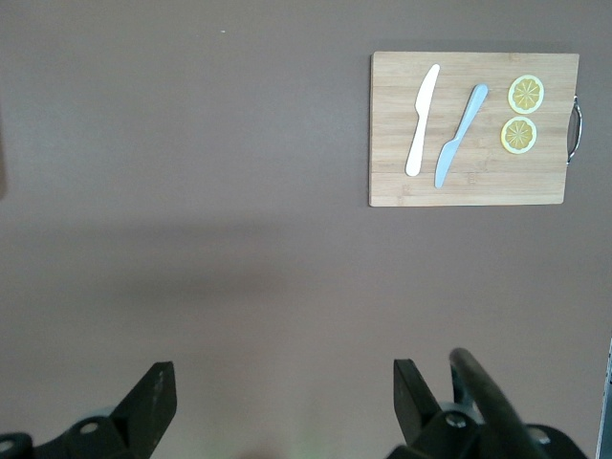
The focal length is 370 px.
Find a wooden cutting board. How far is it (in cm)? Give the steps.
Location: (473, 130)
Edge pixels: (369, 129), (568, 129)
Apparent size = 568 - 369 = 199 px
Physical size ≈ 32.2 cm
Distance from the camera = focal length · physical size / apparent size = 370 · 32.2 / 199 = 59.9 cm
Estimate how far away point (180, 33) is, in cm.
55.1
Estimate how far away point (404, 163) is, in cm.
59.1
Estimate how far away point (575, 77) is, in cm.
57.5
